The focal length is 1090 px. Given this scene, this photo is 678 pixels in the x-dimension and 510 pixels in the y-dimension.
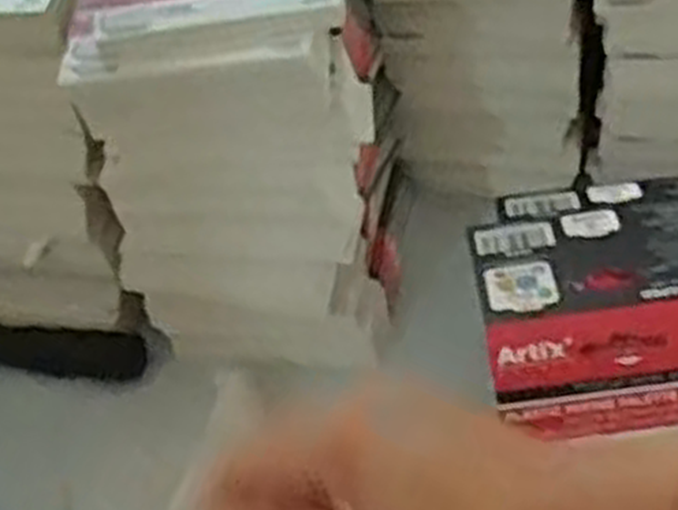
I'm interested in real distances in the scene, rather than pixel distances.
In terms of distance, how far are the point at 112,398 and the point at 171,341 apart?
37 mm

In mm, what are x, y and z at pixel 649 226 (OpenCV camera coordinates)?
(128, -12, 439)

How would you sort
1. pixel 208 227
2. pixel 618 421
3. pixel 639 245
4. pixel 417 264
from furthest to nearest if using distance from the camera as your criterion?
pixel 417 264, pixel 208 227, pixel 639 245, pixel 618 421

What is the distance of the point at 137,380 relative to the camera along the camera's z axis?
51.7 cm

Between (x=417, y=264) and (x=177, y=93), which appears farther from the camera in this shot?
(x=417, y=264)

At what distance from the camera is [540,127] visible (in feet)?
1.84

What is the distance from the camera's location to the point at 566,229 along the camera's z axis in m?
0.45

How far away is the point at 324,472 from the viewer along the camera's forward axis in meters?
0.30

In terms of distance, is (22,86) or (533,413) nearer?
(533,413)

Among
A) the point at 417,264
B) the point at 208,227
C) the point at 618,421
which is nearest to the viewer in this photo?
the point at 618,421

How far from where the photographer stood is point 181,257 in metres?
0.49

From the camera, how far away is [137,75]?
0.44 m

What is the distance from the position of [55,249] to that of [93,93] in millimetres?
96

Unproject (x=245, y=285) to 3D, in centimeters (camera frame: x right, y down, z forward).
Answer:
(-4.2, 1.3, 48.8)

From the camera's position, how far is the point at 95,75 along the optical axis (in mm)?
440

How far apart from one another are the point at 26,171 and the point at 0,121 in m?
0.03

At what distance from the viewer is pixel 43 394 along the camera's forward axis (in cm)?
52.0

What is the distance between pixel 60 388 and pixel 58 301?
4.2cm

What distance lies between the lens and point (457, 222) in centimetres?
59.0

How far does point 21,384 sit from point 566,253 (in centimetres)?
26.7

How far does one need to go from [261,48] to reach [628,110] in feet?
0.66

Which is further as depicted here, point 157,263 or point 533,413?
point 157,263

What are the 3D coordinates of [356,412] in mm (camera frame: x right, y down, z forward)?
(5, 45, 310)
